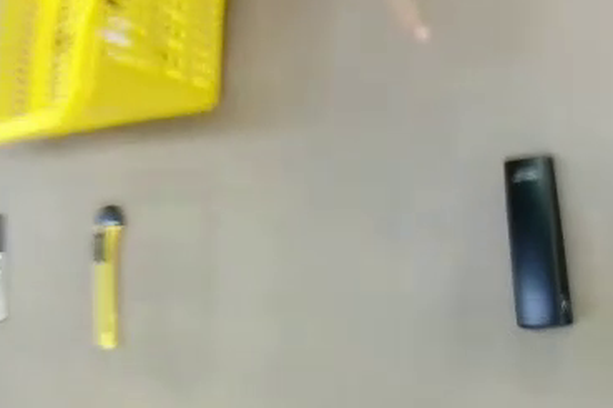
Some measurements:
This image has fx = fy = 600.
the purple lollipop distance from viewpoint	not visible
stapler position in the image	(x=535, y=242)
